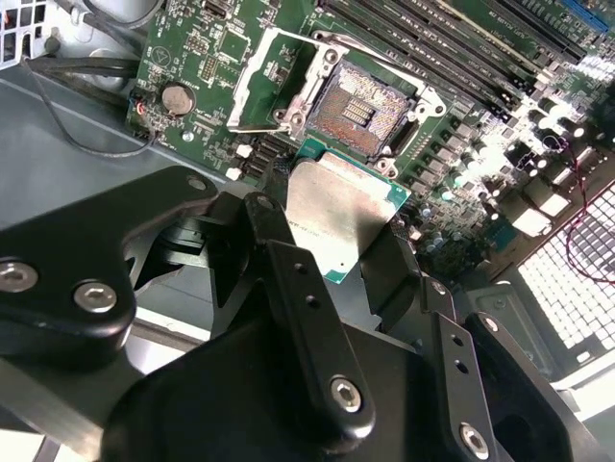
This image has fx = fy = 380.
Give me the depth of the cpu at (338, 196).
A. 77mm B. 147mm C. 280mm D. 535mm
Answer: B.
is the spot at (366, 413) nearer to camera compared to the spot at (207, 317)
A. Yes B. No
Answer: A.
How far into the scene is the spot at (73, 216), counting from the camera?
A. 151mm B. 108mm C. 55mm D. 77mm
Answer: D.
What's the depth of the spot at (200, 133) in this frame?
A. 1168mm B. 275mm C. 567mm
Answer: B.
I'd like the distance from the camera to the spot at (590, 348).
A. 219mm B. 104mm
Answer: A.
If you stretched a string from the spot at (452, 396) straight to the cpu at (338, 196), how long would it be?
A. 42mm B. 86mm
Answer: B.
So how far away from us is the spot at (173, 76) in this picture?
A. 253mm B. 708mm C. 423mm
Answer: A.
